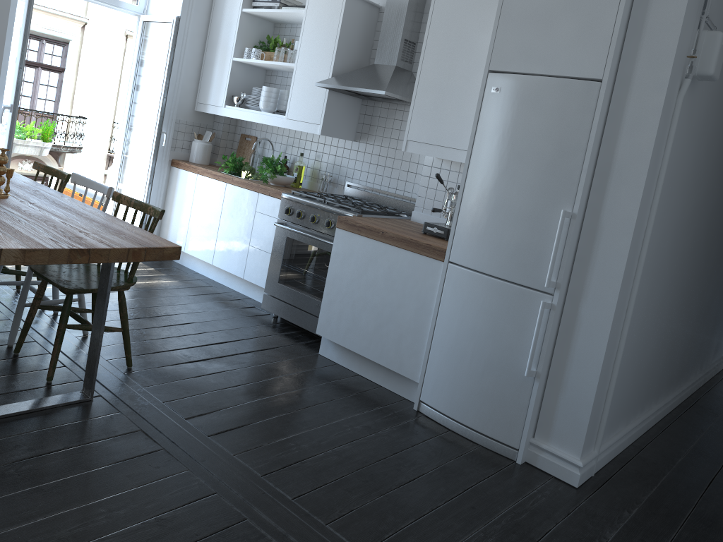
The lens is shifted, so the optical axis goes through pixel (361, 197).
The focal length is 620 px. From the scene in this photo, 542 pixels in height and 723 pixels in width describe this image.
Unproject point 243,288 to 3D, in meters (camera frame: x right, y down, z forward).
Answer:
(-0.92, 0.72, 4.85)

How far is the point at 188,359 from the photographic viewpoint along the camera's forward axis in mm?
3375

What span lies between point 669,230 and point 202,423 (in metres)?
2.46

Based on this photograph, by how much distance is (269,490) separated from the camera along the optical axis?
7.58ft

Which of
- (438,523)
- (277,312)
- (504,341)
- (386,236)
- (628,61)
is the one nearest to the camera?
(438,523)

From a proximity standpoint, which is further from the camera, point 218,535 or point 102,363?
point 102,363

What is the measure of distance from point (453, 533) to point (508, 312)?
104cm

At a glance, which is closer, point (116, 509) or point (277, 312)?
point (116, 509)

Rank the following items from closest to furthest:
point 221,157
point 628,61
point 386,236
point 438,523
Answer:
1. point 438,523
2. point 628,61
3. point 386,236
4. point 221,157

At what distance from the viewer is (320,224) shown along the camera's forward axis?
406 cm

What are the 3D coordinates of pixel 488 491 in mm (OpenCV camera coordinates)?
(535, 1238, 2610)

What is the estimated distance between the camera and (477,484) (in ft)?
8.69

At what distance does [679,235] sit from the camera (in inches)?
132

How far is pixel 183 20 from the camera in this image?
206 inches

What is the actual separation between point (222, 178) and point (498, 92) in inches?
104

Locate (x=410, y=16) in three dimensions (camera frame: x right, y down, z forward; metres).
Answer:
(0.34, -1.26, 4.34)

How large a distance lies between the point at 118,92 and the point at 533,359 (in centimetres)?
1274

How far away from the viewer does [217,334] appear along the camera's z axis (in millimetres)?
3843

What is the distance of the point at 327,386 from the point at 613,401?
145cm

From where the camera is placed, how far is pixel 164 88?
5151mm

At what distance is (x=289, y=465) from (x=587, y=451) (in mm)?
1379

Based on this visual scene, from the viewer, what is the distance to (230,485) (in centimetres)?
229

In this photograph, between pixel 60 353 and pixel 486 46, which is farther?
pixel 486 46
